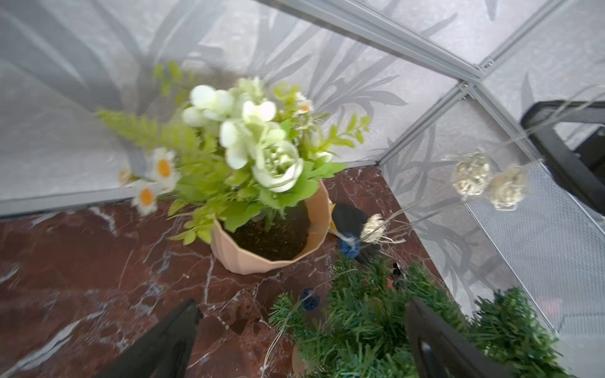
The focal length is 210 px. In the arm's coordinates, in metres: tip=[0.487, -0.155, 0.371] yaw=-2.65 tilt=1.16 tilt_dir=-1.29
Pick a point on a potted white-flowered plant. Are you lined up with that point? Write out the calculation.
Potted white-flowered plant: at (240, 154)
Where the gripper would land, going straight down: (207, 343)
Gap right in the image: about -0.037 m, ignoring height (the point only appears right of the landing spot because of the viewpoint)
Gap up in the image: about 0.121 m
Image right, in the arm's axes = (cos(yaw), sin(yaw)) = (cos(-2.65), sin(-2.65)) = (-0.882, -0.472)
Image up, in the arm's axes = (-sin(yaw), cos(yaw)) = (0.472, -0.882)
Move = gap right * image right + gap up * image up = -0.037 * (-0.882, -0.472) + 0.121 * (0.472, -0.882) = (0.090, -0.089) m
New position = tip + move = (0.487, -0.155) + (0.090, -0.089) = (0.577, -0.244) m
Length of the move = sqrt(0.090^2 + (-0.089)^2) = 0.127 m
Lined up (within 0.02 m)? 0.127 >= 0.02, so no
